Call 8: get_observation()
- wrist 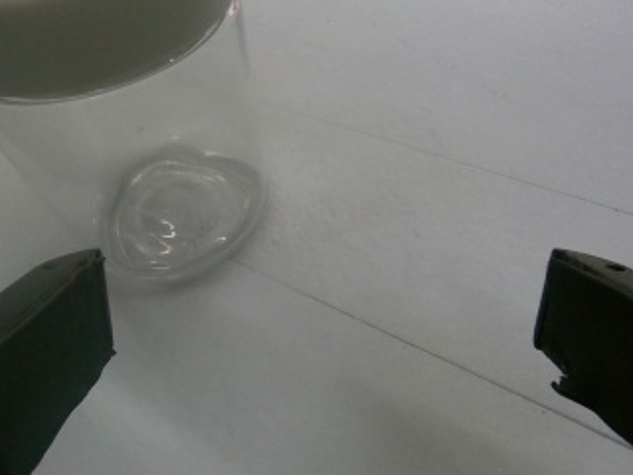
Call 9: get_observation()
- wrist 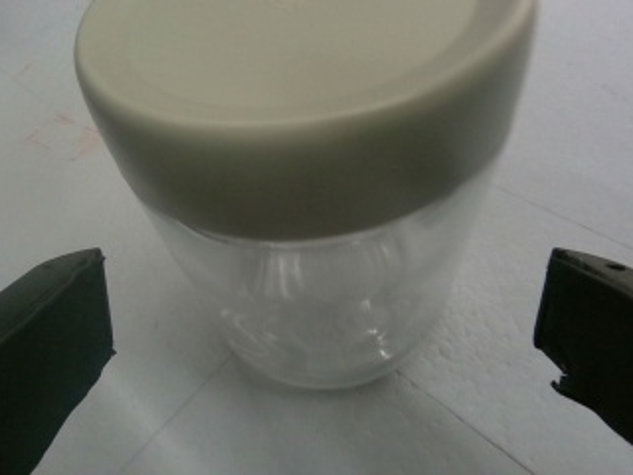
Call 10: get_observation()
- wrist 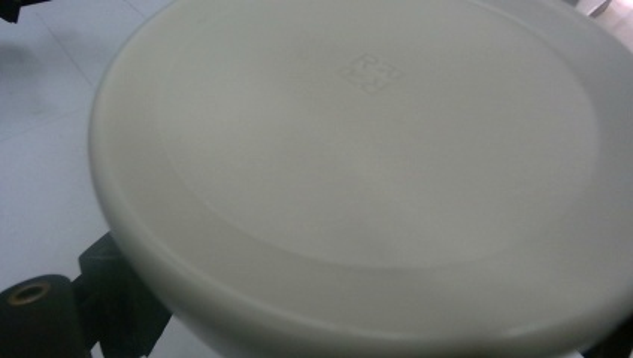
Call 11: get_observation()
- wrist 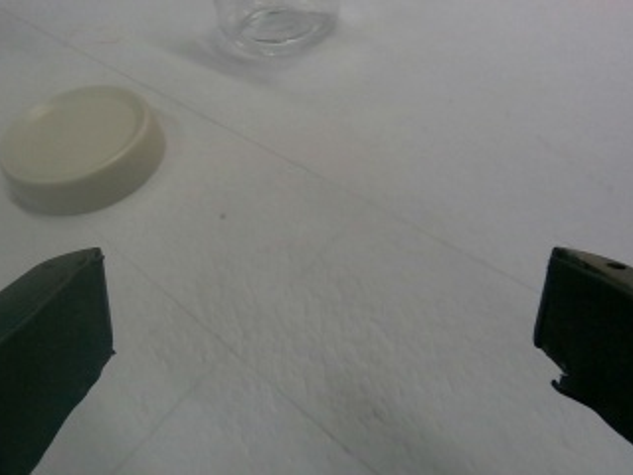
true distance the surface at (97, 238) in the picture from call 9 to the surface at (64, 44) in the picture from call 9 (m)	0.196
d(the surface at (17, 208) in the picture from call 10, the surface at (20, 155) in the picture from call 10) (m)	0.053
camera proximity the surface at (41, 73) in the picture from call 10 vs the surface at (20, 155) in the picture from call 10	surface at (20, 155) in the picture from call 10
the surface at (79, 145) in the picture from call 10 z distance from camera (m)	0.248
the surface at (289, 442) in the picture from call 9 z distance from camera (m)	0.138
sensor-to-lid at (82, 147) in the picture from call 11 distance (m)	0.208
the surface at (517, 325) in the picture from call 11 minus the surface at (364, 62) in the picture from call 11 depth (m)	-0.111
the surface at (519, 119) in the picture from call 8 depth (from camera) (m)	0.218
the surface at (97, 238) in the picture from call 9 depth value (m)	0.193
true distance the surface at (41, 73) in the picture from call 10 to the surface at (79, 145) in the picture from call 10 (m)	0.126
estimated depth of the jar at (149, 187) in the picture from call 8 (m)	0.202
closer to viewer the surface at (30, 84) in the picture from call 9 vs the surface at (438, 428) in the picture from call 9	surface at (438, 428) in the picture from call 9
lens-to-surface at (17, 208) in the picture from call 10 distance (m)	0.211
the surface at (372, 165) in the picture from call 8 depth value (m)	0.203
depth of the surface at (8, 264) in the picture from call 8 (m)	0.178
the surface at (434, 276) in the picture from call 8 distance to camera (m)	0.168
